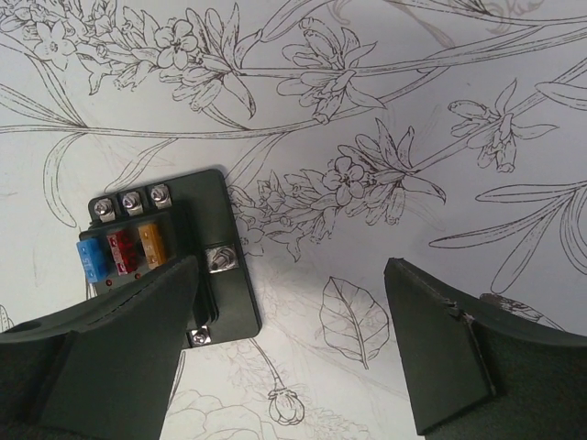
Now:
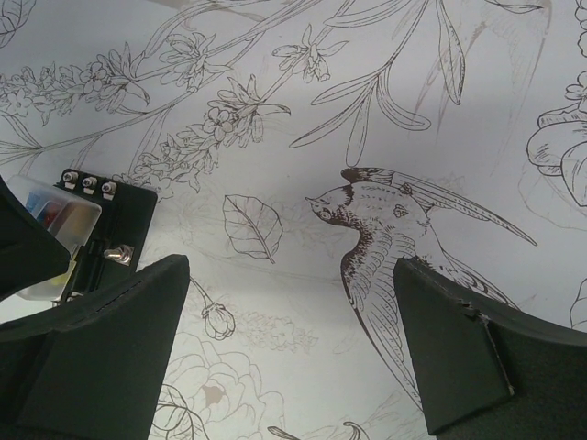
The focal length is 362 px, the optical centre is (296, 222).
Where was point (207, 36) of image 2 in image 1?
[363, 41]
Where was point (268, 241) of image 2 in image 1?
[367, 344]
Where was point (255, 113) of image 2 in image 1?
[399, 184]
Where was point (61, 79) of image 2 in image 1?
[125, 29]
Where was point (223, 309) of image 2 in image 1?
[294, 397]
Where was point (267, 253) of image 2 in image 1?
[362, 356]
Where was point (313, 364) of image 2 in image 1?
out of view
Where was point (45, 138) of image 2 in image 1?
[92, 115]
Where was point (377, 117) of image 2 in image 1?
[550, 244]
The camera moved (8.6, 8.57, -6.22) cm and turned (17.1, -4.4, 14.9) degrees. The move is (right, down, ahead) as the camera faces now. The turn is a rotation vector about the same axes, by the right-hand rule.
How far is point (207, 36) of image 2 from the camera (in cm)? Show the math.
In image 1: (363, 41)
Lens distortion: small
Without the rotation = (363, 41) rotated by (-17.1, 4.4, -14.9) degrees = (352, 146)
Parallax in x = 352 - 207 = 145 px
Pixels from centre = 352 - 296 = 56 px
Depth = (focal length * move right - pixels from centre * move ahead) / parallax = (362 * 8.6 - 56 * (-6.22)) / 145 = (3113.2 - (-348.32)) / 145 = 3461.52 / 145 = 23.9 cm
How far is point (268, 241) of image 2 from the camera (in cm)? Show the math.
In image 1: (367, 344)
Lens distortion: small
Without the rotation = (367, 344) rotated by (-17.1, 4.4, -14.9) degrees = (460, 453)
Parallax in y = 453 - 241 = 212 px
Pixels from centre = 453 - 222 = 231 px
Depth = (focal length * move down - pixels from centre * move ahead) / parallax = (362 * 8.57 - 231 * (-6.22)) / 212 = (3102.34 - (-1436.82)) / 212 = 4539.16 / 212 = 21.4 cm
